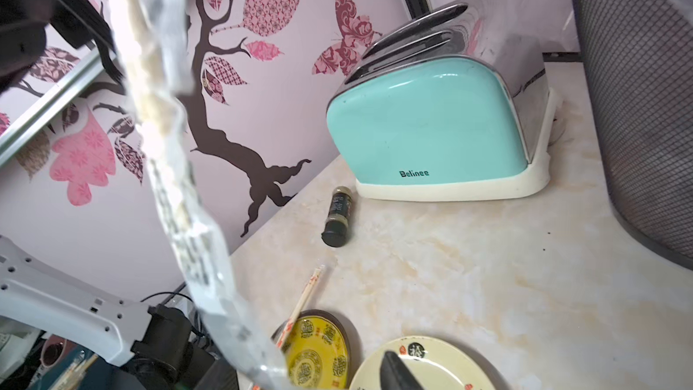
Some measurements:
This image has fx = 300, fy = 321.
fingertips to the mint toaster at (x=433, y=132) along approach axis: 11.8 in
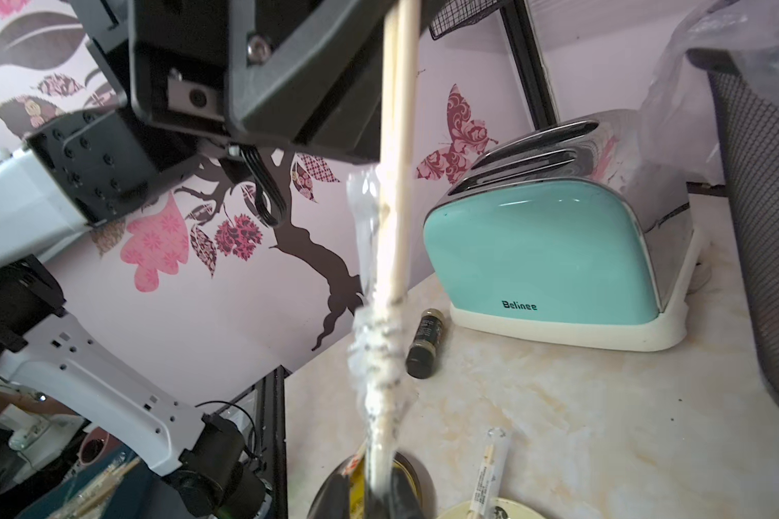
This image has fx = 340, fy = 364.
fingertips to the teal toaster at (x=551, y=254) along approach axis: 10.8 in
